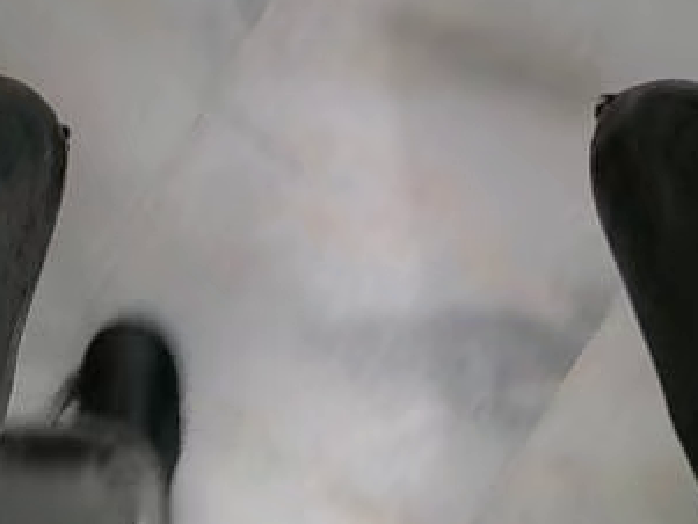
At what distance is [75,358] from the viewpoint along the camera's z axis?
2.064 ft

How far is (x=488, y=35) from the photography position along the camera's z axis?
0.629 meters

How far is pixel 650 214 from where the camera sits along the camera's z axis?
9.0 cm

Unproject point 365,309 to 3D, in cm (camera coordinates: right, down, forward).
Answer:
(1.0, 3.1, 64.2)

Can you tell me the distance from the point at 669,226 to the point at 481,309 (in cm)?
56.7

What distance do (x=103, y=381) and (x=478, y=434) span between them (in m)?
0.257

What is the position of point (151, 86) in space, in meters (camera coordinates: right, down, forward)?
(-0.131, -0.117, 0.616)

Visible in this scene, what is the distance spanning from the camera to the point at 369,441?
2.142ft

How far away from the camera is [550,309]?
65.3cm

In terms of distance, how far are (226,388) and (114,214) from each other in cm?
13.9

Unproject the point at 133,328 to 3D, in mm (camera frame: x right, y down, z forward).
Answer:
(-145, 44, 629)

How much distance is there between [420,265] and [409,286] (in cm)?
1.6

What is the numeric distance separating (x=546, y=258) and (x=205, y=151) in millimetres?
242

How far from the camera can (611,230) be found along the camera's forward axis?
0.100 m

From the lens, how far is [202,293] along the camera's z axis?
635mm

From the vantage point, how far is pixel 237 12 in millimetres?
614

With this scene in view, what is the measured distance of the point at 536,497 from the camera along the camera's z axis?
0.667 meters

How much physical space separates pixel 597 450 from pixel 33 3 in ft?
1.599
